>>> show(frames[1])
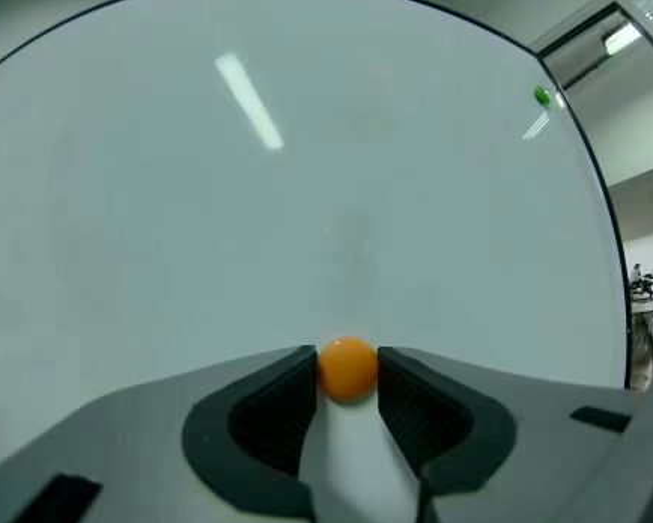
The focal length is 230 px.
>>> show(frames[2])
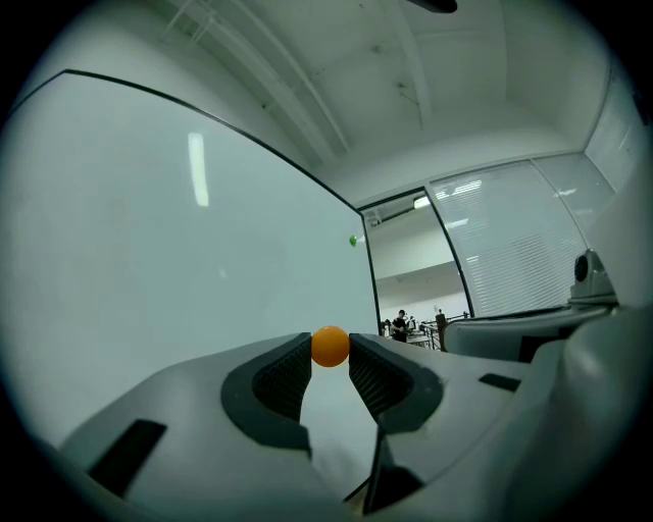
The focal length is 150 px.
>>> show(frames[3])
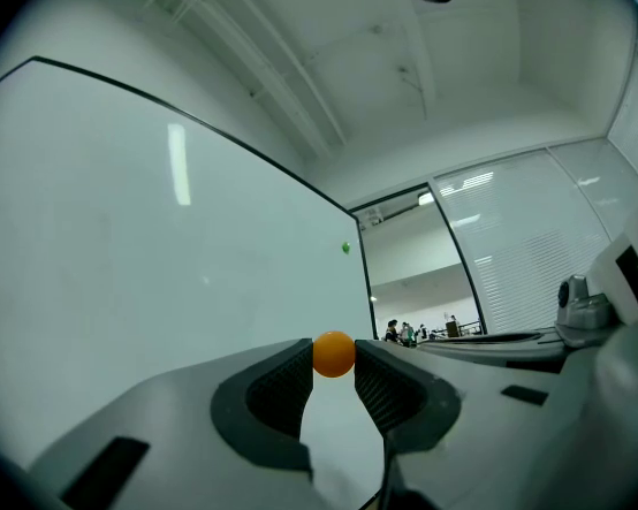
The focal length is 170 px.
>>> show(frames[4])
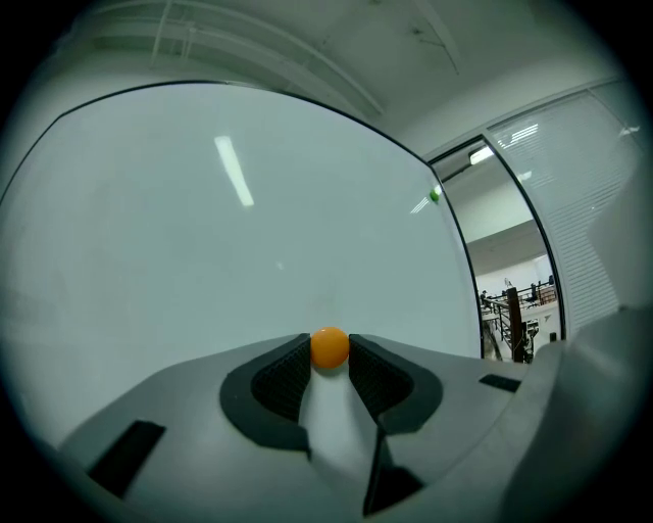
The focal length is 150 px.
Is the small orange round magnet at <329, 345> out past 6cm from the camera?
Yes.
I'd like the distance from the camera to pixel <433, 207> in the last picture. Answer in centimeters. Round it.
27cm.
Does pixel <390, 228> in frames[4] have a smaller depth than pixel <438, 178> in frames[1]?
No.
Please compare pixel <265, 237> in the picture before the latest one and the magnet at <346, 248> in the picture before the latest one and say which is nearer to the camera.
Pixel <265, 237> in the picture before the latest one.
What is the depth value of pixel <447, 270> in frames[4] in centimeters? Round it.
22cm.
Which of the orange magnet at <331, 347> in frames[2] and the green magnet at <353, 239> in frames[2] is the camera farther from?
The green magnet.
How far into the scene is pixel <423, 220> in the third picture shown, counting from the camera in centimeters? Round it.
267cm.
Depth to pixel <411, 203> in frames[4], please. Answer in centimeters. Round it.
23cm.
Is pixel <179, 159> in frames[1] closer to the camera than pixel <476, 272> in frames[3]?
Yes.
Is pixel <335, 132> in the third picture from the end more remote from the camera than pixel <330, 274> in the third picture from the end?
Yes.
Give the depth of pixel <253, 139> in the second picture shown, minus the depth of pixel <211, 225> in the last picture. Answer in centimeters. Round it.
20cm.
